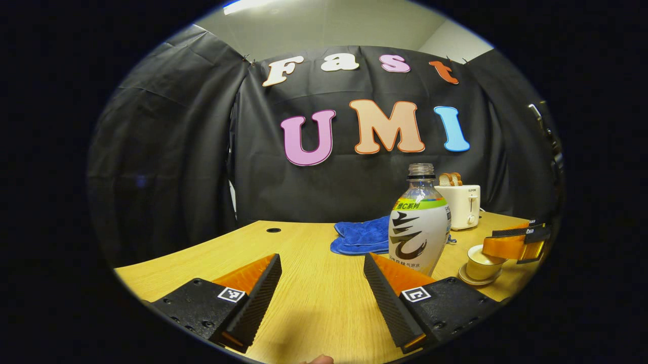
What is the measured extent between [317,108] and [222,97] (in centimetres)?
56.1

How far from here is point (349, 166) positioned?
0.742 metres

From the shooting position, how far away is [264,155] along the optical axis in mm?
777

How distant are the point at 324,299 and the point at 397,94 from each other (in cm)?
99.1

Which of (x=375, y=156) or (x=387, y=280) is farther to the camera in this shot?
(x=375, y=156)

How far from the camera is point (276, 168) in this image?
780 millimetres

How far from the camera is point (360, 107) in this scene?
71.0 cm

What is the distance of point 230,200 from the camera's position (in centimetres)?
72.3

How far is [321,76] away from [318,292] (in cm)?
109.1

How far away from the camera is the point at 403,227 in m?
0.127

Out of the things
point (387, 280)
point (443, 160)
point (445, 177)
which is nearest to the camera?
point (387, 280)

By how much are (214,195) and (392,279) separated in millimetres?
794

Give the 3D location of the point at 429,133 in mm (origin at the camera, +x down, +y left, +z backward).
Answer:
(-297, -535, -655)

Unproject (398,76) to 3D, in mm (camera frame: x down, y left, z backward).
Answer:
(-736, -445, -684)

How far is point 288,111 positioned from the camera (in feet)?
2.593

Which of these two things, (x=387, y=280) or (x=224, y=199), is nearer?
(x=387, y=280)

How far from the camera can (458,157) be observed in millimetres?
609

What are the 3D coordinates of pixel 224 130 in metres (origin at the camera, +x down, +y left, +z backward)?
(-0.324, 0.519, -0.685)

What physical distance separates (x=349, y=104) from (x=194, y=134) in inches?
31.31

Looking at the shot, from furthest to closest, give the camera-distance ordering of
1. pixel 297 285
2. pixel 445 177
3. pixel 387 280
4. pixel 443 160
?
pixel 443 160 > pixel 445 177 > pixel 297 285 > pixel 387 280

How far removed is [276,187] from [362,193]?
42.0 cm

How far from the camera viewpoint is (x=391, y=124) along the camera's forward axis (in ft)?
2.262

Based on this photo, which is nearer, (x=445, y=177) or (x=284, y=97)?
(x=445, y=177)
